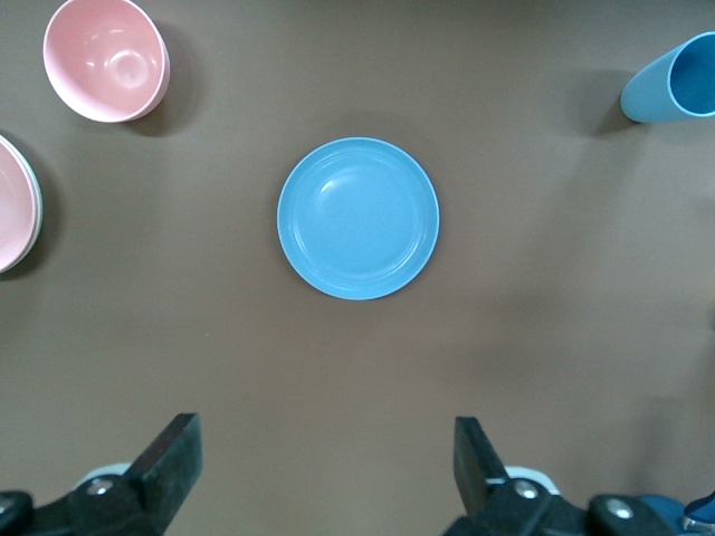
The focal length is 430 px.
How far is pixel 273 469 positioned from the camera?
614 mm

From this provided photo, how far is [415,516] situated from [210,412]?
0.329m

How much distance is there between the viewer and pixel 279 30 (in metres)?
0.520

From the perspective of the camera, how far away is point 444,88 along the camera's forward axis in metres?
0.526

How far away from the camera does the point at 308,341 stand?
58.1 centimetres

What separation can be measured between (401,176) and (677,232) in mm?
360

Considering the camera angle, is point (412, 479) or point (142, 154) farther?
point (412, 479)

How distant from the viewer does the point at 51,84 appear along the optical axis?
0.493 metres

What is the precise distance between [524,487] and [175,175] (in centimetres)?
55.3

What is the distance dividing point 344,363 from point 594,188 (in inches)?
15.48

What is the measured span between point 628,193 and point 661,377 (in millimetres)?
255

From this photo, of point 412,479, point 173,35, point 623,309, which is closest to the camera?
point 173,35

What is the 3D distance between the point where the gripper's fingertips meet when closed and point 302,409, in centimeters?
45.9

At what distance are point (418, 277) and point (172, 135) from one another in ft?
1.184

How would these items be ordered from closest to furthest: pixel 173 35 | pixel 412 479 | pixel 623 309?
pixel 173 35 < pixel 623 309 < pixel 412 479

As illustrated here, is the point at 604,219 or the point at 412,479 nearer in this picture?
the point at 604,219

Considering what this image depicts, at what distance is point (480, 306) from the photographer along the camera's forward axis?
56.8 cm

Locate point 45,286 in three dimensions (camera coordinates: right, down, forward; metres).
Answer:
(-0.425, 0.022, 0.578)

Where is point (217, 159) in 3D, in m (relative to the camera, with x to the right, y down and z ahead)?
(-0.181, -0.140, 0.546)

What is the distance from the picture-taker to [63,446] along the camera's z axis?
61.6 centimetres

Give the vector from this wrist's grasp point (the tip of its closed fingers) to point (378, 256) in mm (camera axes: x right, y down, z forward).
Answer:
(34, -77, 390)

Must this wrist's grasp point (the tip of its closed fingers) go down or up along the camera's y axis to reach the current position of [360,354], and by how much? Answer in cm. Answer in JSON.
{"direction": "down", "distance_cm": 5.4}

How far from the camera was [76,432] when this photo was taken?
2.008ft

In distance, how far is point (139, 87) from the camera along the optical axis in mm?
526

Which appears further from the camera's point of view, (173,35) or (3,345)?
(3,345)

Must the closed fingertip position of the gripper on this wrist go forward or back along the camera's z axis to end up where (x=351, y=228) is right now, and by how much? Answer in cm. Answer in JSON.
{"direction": "forward", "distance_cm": 38.7}

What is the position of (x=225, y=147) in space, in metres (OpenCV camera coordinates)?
(-0.170, -0.154, 0.543)
